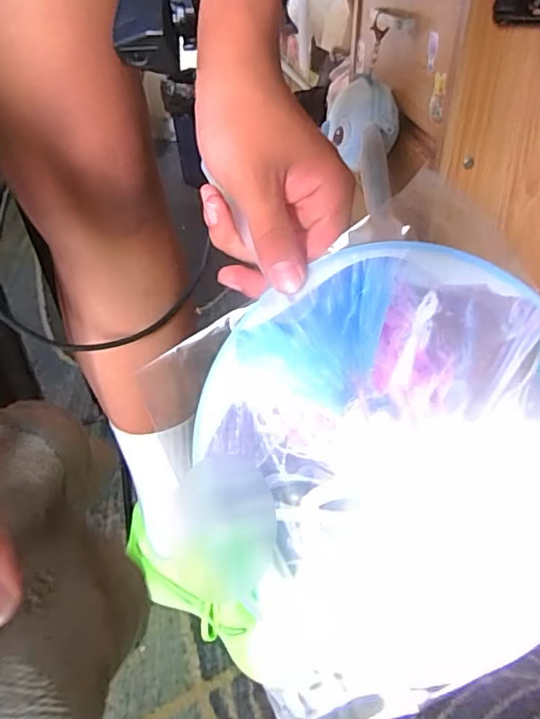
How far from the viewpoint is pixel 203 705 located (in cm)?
56.6

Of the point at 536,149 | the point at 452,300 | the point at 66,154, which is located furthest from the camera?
the point at 536,149

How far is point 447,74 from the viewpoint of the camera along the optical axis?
0.420 meters

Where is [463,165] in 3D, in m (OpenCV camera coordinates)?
(0.175, -0.175, 0.454)

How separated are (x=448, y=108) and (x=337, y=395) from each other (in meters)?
0.317

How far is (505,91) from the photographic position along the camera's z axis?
0.413 metres

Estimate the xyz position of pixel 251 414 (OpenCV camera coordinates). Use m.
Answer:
(-0.007, 0.024, 0.255)

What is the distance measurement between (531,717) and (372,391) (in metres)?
0.493

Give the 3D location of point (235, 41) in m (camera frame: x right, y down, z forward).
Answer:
(-0.016, -0.142, 0.229)

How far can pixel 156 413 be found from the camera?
49.3 centimetres

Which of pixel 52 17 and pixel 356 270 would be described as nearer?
pixel 356 270

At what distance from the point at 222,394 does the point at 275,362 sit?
30 millimetres

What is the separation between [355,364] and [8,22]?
0.892ft

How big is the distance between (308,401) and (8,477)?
12.1cm

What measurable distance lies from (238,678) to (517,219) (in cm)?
53.2

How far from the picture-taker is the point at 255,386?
25.6cm

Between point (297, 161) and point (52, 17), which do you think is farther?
point (52, 17)

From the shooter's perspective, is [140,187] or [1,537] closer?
[1,537]

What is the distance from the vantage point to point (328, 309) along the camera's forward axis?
0.245 meters

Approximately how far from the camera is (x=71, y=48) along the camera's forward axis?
0.309m

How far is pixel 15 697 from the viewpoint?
19.4 centimetres

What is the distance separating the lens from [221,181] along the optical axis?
0.793 feet

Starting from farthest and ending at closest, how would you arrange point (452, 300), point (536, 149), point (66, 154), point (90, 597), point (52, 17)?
point (536, 149) > point (66, 154) > point (52, 17) > point (90, 597) > point (452, 300)
